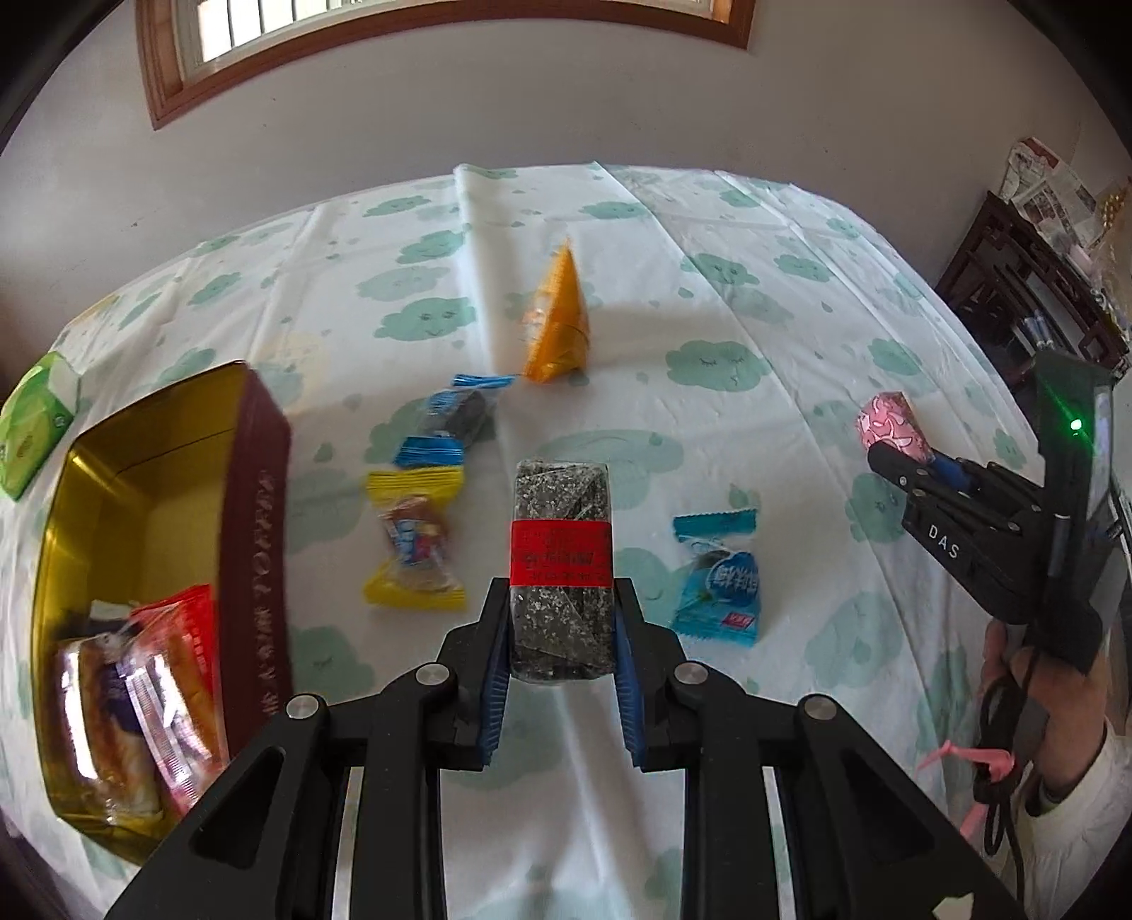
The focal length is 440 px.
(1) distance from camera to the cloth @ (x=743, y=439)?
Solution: 22 cm.
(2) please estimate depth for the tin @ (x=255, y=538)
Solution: 15 cm.
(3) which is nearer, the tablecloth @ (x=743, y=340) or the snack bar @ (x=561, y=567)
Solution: The snack bar.
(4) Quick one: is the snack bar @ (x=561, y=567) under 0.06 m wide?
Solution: Yes.
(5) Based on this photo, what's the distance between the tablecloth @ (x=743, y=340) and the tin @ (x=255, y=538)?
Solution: 30 cm.
